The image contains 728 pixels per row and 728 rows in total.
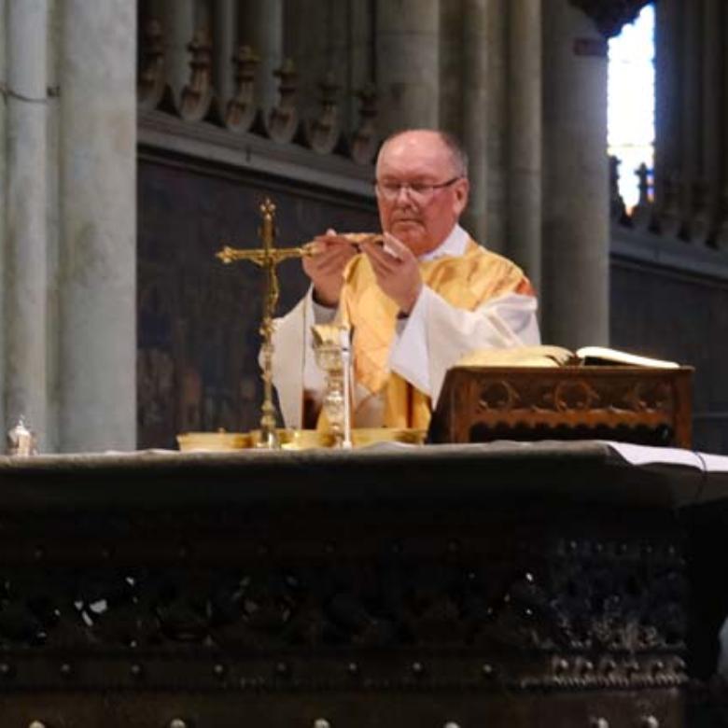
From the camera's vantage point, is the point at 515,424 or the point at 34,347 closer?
the point at 515,424

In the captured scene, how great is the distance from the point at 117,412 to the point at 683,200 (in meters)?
9.19

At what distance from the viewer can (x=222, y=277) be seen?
1484 cm

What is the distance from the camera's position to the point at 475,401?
4.74 m

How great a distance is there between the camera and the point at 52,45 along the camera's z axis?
1234 cm

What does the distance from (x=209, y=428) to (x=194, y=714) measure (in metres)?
10.7

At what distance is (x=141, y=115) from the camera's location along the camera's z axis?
1422 centimetres

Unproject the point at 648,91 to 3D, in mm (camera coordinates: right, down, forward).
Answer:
(1999, -1914, 22422)

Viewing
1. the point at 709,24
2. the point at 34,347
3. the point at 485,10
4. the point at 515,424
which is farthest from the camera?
the point at 709,24

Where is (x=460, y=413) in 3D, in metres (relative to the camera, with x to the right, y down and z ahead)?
(0.14, 0.07, 4.73)

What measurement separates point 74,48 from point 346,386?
6189 millimetres

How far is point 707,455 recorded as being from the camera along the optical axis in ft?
14.0

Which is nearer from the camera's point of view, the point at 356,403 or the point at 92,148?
the point at 356,403

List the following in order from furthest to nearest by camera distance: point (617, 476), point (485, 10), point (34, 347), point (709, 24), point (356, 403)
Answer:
point (709, 24), point (485, 10), point (34, 347), point (356, 403), point (617, 476)

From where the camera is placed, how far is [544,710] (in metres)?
4.06

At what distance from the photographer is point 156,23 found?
14.9 metres

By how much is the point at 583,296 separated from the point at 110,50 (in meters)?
6.03

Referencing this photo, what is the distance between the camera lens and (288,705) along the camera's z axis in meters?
4.10

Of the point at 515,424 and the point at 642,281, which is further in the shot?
the point at 642,281

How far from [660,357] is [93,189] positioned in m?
8.20

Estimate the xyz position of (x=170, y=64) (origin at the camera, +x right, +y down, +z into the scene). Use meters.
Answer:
(-0.96, -1.48, 15.75)

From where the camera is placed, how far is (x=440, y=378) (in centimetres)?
731

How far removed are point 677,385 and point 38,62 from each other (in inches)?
296
